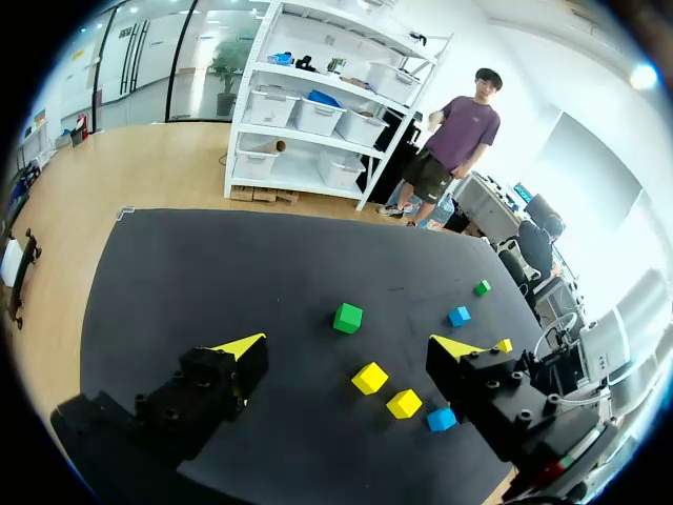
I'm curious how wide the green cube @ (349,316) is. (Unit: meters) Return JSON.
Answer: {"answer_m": 0.035}
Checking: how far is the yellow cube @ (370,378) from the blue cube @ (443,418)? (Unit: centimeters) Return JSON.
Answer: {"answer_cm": 13.3}
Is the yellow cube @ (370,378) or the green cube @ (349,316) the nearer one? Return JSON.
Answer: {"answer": "yellow cube"}
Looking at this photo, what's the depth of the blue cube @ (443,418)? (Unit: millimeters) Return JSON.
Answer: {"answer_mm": 230}
